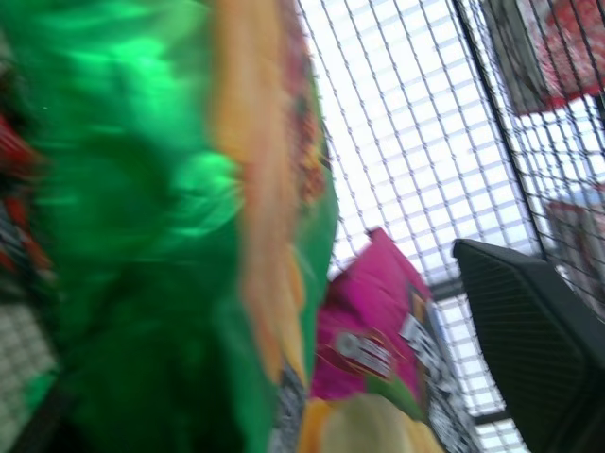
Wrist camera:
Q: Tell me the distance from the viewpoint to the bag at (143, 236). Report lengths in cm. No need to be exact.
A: 5
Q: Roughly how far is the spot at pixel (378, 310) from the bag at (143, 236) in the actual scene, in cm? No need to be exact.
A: 13
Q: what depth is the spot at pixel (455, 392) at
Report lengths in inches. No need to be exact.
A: 7
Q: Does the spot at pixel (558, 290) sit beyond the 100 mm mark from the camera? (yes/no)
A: No.
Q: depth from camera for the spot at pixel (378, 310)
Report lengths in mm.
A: 160
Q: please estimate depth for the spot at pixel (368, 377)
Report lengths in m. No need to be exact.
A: 0.13
